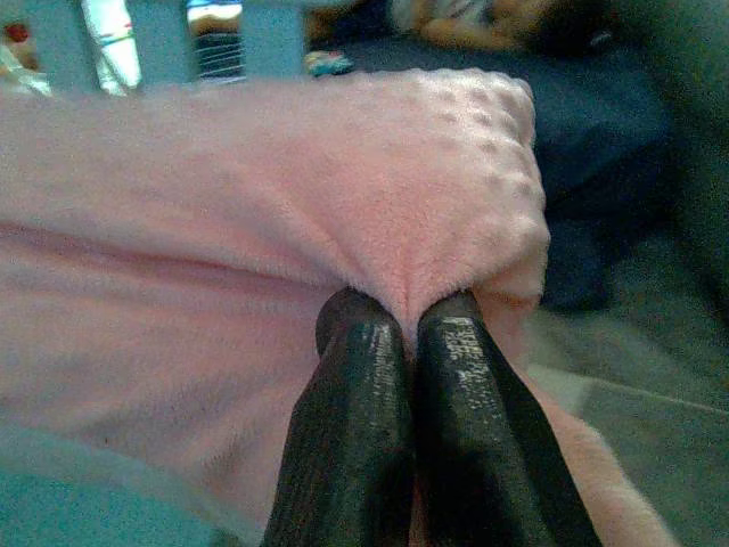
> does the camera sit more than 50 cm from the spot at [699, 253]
Yes.
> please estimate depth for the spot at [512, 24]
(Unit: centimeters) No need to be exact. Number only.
87
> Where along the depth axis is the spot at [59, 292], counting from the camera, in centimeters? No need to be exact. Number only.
13
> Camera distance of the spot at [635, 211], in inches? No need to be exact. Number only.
30
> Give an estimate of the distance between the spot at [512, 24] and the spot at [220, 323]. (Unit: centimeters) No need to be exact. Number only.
94
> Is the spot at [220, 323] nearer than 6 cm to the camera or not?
No.
